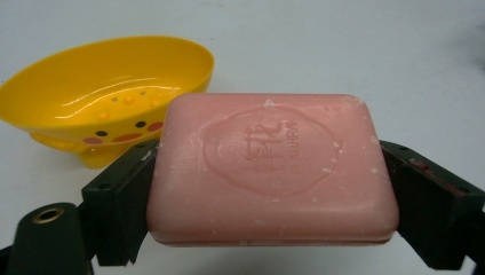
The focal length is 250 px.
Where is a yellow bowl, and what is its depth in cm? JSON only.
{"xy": [86, 100], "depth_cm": 17.3}
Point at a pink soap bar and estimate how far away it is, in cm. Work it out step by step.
Pixel: (271, 177)
Edges: (154, 170), (386, 170)
Apparent size = 386 - 154 = 232 px
Actual size ~ 7.2 cm
Depth = focal length * actual size / apparent size = 250 * 7.2 / 232 = 7.8 cm
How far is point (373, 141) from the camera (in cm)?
8.2
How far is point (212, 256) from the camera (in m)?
0.144
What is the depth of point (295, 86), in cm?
22.8
